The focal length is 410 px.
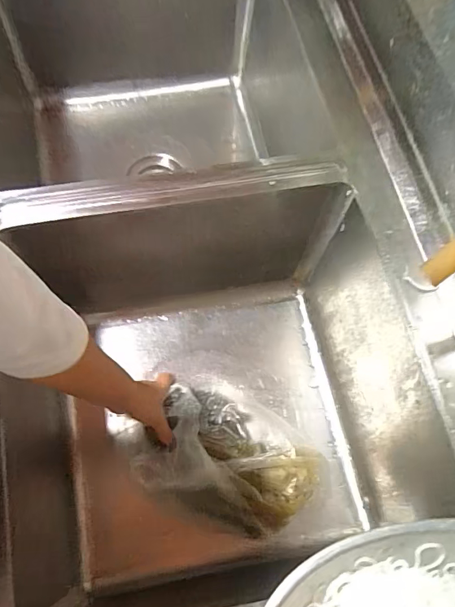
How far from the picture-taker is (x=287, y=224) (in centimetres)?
63.9

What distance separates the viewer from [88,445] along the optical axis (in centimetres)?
84.2

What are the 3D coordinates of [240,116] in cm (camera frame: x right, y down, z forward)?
(1.5, -36.1, 97.5)

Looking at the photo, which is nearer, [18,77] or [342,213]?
[342,213]

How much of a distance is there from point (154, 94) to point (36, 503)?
0.82 metres

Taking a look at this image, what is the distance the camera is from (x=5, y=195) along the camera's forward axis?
524 millimetres

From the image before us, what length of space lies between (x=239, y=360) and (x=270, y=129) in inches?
23.27

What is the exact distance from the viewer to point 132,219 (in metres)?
0.56

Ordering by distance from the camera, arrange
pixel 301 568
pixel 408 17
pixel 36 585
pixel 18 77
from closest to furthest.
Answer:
1. pixel 301 568
2. pixel 36 585
3. pixel 408 17
4. pixel 18 77

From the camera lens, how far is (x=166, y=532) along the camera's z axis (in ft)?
1.78

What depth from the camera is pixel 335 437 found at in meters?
0.64

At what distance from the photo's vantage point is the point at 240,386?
2.211 feet

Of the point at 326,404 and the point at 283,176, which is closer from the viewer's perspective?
the point at 283,176

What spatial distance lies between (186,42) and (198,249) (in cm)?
55.9

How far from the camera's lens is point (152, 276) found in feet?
2.13

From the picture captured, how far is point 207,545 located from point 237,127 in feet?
2.66

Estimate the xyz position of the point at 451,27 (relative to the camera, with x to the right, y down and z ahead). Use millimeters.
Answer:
(245, -290, 569)

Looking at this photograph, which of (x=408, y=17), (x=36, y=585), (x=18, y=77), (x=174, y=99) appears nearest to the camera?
(x=36, y=585)

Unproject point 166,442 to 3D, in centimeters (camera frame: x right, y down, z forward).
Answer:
(-8.9, 20.3, 55.0)

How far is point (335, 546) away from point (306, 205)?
43.7 cm

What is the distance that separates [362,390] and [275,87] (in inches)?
26.52

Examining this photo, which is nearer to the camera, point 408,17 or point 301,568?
point 301,568

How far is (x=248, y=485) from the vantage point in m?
0.53
